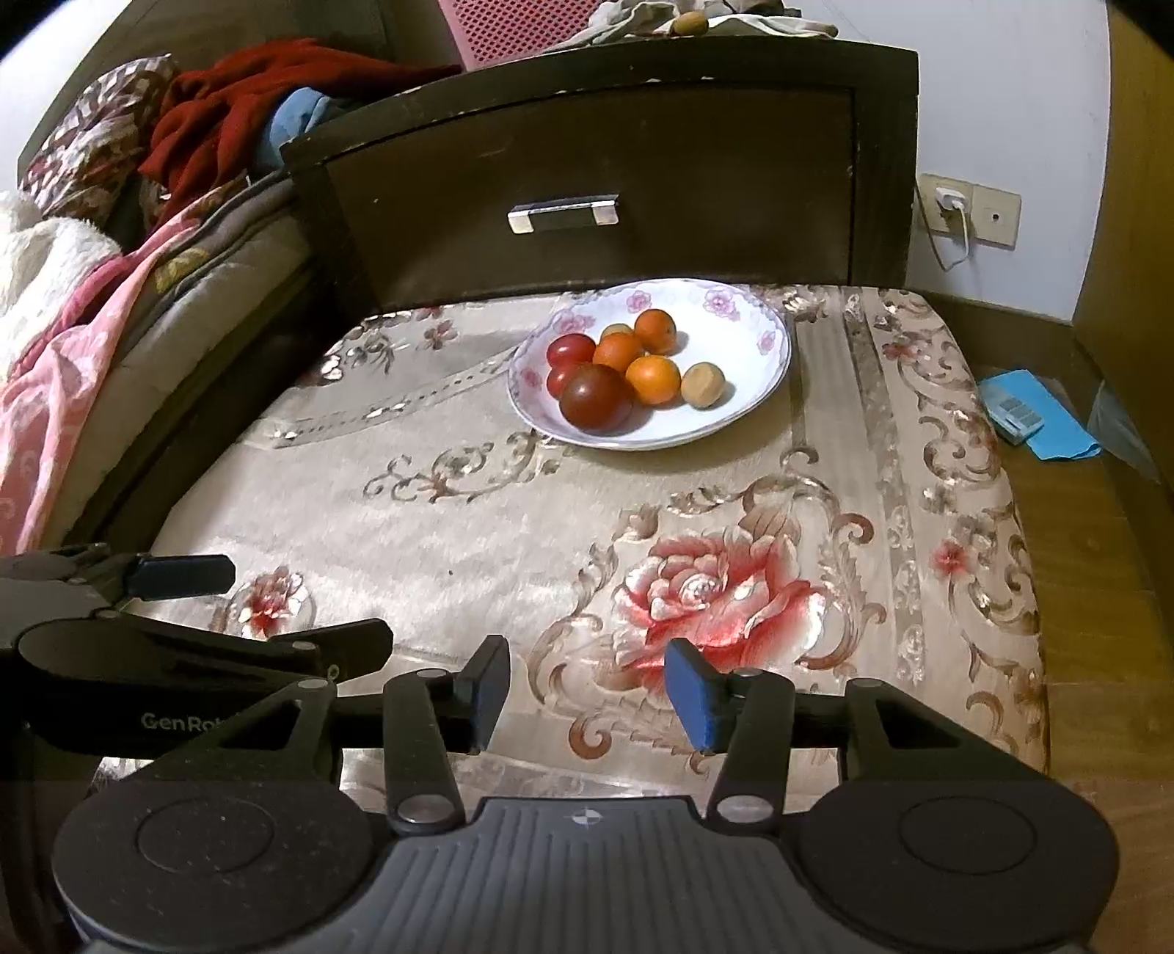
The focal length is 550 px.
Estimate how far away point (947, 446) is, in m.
0.265
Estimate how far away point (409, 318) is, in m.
0.487
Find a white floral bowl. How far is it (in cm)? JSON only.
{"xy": [755, 366], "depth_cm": 32.3}
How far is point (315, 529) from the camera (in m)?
0.337
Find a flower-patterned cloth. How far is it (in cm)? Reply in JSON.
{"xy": [735, 528], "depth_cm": 27.0}
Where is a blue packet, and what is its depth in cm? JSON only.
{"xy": [1026, 412], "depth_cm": 61.5}
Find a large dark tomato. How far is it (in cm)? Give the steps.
Pixel: (596, 396)
Endpoints: (571, 423), (620, 374)
Apparent size = sqrt((620 - 571)**2 + (423 - 374)**2) = 69 px
Actual size ~ 4.0 cm
Depth = focal length * actual size / apparent size = 550 * 4.0 / 69 = 31.9 cm
